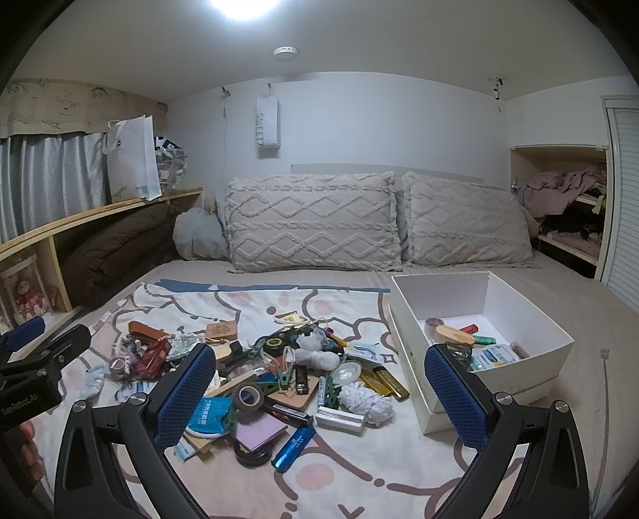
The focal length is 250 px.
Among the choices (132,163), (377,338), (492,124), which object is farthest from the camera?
(492,124)

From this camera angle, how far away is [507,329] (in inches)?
16.43

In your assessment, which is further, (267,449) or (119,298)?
(119,298)

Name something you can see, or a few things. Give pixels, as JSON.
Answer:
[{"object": "open white cardboard box", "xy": [402, 295]}]

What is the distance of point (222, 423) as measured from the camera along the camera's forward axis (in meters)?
0.262

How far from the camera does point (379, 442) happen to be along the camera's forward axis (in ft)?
0.867

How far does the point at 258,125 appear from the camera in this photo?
1076 mm

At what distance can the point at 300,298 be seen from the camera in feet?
2.000

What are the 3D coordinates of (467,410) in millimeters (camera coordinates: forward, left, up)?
(67, -52, -48)

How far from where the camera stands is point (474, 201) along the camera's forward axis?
89.0 centimetres

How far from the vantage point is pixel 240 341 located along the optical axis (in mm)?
494

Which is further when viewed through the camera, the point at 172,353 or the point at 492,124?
the point at 492,124

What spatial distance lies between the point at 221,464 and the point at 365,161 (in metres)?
1.378

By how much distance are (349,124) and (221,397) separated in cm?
134.4

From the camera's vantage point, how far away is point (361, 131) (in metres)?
1.169

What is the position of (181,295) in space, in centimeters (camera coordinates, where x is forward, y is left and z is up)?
(63.8, 41.0, -5.9)

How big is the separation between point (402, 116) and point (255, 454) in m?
1.510

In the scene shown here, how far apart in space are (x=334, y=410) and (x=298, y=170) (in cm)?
123.7
